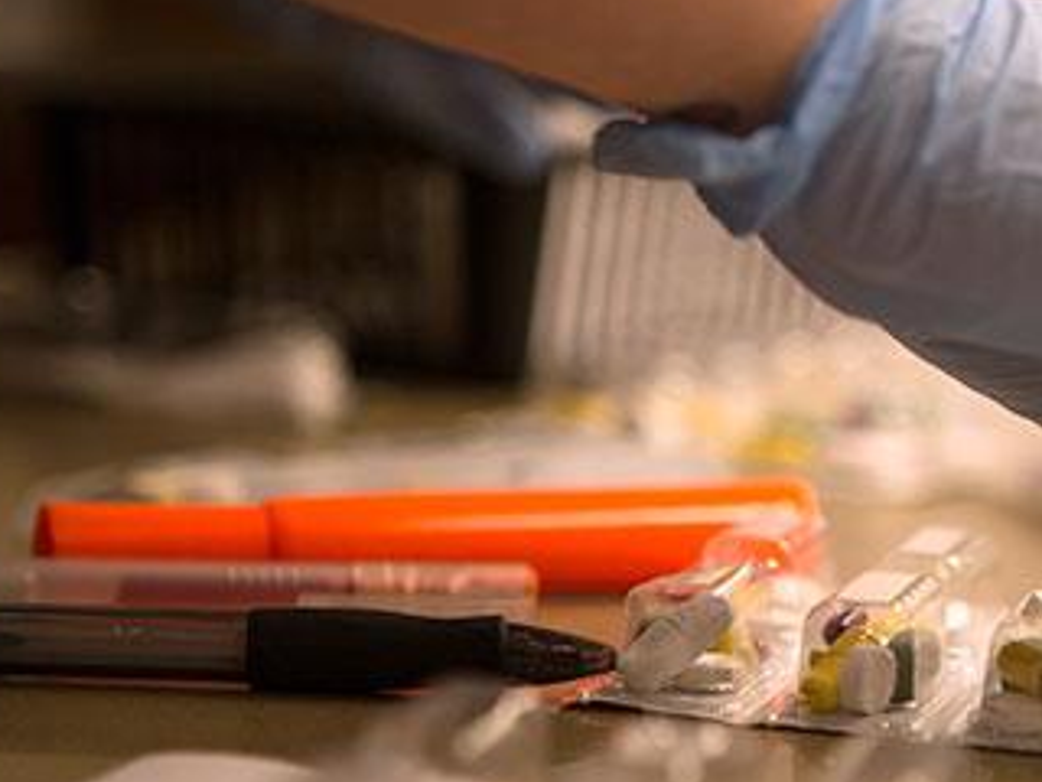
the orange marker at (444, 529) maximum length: 133 millimetres.
